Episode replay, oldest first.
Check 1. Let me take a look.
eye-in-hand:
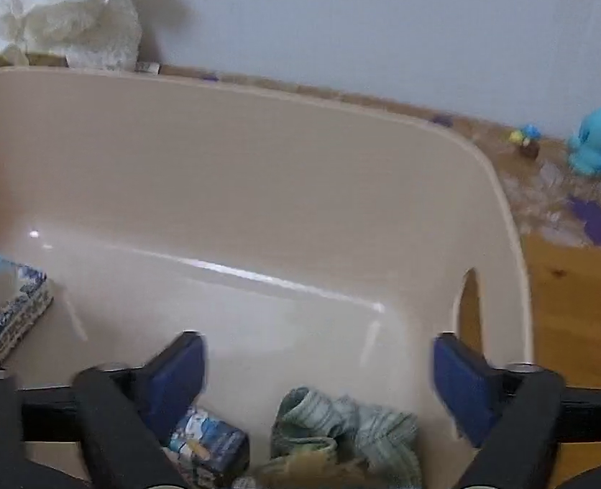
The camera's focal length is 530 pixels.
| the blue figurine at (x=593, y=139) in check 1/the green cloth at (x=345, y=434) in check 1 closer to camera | the green cloth |
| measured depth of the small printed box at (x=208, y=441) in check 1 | 21 centimeters |
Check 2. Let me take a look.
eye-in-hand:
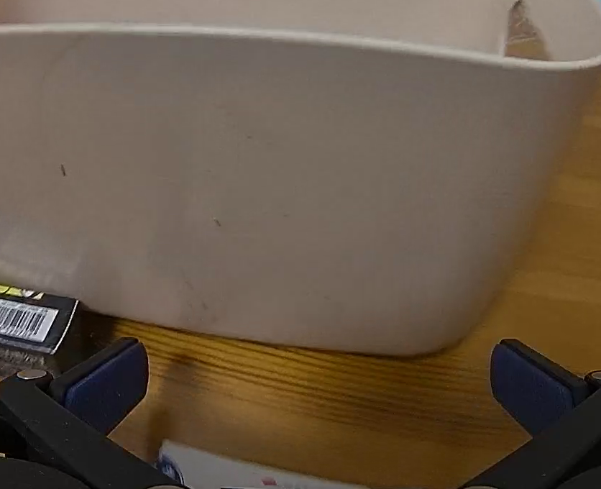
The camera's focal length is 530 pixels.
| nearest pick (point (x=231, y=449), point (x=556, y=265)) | point (x=231, y=449) |
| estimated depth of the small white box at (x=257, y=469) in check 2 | 14 centimeters |
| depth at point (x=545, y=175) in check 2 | 11 centimeters |
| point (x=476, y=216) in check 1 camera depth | 23 centimeters |
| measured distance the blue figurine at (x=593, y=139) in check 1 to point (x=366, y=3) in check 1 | 26 centimeters |
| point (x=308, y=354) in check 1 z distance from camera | 28 centimeters |
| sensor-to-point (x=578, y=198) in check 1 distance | 44 centimeters |
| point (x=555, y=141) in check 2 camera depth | 10 centimeters |
